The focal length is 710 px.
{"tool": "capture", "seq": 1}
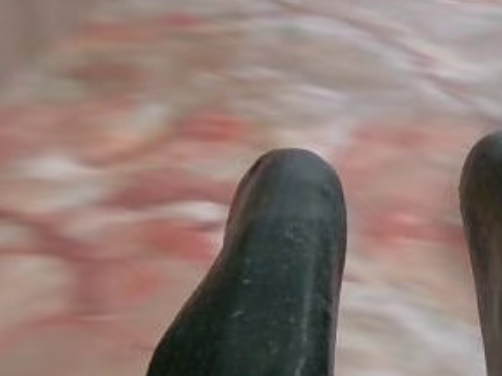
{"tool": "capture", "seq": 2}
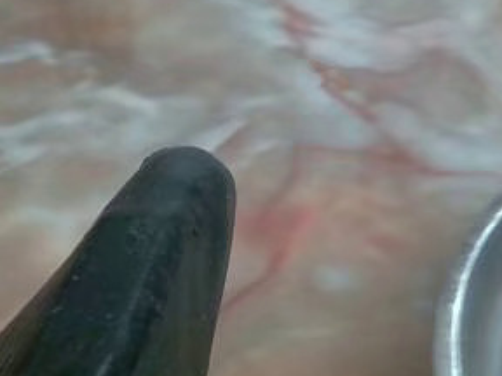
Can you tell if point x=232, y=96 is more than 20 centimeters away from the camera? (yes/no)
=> Yes.
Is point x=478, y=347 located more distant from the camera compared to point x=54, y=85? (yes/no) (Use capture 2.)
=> No.
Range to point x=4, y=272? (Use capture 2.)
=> About 22.8 centimeters.
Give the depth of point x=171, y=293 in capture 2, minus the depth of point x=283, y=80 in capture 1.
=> -45.3 centimeters.
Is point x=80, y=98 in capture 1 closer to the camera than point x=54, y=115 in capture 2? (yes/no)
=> No.
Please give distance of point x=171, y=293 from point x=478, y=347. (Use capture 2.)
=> About 11.8 centimeters.
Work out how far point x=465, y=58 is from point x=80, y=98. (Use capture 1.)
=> About 29.9 centimeters.
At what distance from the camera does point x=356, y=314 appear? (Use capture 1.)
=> About 28.1 centimeters.
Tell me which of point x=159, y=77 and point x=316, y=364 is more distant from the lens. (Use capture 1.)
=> Point x=159, y=77.
